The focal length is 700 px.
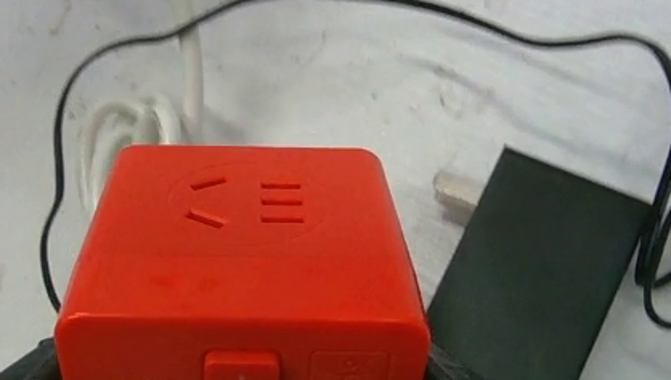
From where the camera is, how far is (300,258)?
0.380 ft

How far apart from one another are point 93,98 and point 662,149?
0.214 metres

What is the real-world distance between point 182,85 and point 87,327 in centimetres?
19.4

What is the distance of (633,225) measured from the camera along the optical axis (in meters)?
0.199

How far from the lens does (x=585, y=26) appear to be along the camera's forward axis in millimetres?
252

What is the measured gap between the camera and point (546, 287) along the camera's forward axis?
195mm

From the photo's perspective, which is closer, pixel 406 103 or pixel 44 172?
pixel 406 103

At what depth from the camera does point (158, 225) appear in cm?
12.2

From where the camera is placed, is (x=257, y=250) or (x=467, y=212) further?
(x=467, y=212)

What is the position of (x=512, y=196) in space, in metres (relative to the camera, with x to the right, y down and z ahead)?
(0.050, 0.002, 0.205)

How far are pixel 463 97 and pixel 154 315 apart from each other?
0.175 m

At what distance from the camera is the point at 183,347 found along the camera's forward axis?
4.07 inches

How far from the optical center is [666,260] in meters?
0.222

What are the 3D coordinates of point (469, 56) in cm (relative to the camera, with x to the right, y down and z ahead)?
(4.6, -4.6, 25.8)

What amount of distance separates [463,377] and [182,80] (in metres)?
0.204

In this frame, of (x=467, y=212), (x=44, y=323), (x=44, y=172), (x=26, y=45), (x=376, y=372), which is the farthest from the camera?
(x=26, y=45)

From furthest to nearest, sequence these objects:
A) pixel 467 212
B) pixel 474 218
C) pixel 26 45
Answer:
pixel 26 45 > pixel 467 212 > pixel 474 218

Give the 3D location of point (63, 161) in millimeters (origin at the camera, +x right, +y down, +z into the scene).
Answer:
(-114, -12, 285)

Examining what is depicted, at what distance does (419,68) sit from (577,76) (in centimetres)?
5.2

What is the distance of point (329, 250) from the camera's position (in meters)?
0.118

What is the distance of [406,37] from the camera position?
0.873 feet

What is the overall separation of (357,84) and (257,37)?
47mm

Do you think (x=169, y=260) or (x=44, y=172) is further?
(x=44, y=172)
